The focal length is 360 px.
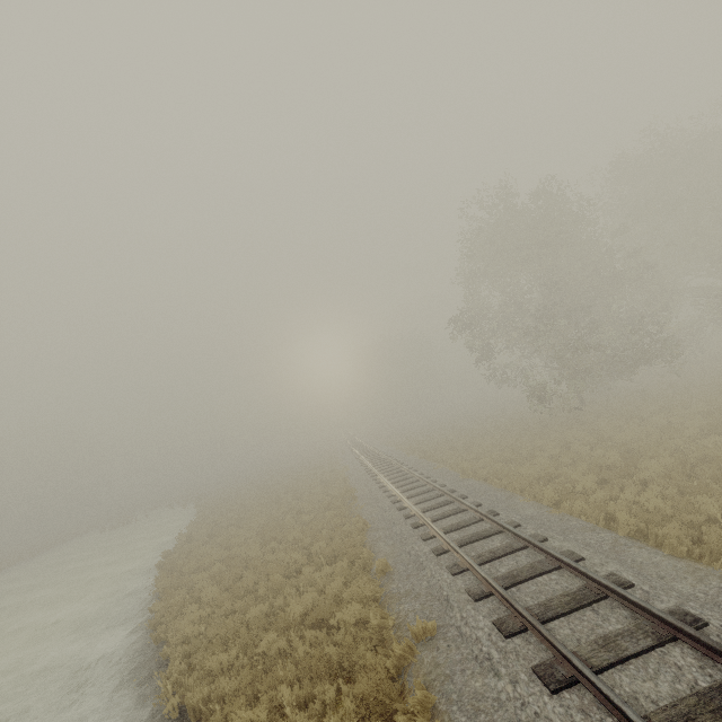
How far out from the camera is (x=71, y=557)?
3188 centimetres

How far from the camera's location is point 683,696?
13.7ft

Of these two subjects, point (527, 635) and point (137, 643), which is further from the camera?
point (137, 643)

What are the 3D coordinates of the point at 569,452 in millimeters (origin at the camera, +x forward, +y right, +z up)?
(15852, 9139, -4037)

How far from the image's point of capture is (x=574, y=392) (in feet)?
72.3

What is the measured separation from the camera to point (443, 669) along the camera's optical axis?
5.86 metres

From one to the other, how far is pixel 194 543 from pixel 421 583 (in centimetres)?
1559

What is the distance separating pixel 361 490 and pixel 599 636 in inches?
634

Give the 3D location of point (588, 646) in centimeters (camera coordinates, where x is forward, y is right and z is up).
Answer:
(522, 329, -414)

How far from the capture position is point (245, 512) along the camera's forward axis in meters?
24.5

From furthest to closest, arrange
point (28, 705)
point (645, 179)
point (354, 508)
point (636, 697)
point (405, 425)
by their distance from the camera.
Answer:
point (405, 425) > point (645, 179) > point (354, 508) > point (28, 705) > point (636, 697)

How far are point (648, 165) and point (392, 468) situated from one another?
2936 cm

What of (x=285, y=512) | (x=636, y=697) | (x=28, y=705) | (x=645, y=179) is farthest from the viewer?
(x=645, y=179)

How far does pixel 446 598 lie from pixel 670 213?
30.9 metres

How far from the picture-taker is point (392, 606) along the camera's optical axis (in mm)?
8266

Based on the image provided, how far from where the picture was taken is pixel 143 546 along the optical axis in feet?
89.1

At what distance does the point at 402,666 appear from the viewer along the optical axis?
6414 millimetres

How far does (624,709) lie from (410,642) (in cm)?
335

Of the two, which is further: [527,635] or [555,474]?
[555,474]

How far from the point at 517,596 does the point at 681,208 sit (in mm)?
32970
